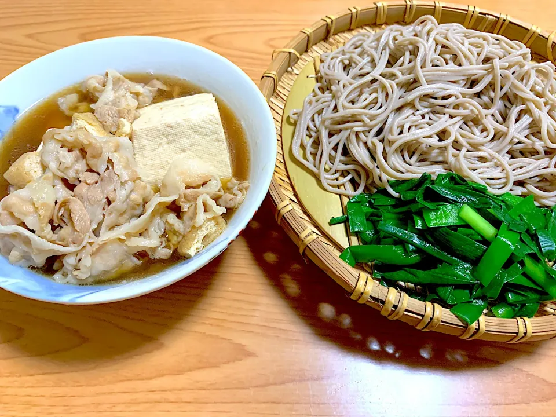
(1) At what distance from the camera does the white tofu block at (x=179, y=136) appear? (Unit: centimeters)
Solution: 32.3 cm
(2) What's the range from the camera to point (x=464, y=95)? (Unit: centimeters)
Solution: 37.0 cm
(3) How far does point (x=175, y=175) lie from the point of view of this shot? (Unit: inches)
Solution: 11.7 in
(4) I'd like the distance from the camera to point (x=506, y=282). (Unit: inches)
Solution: 12.0 in
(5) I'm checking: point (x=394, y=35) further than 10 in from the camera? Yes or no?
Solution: yes
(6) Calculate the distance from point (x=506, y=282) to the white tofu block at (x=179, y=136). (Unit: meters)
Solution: 0.238 m
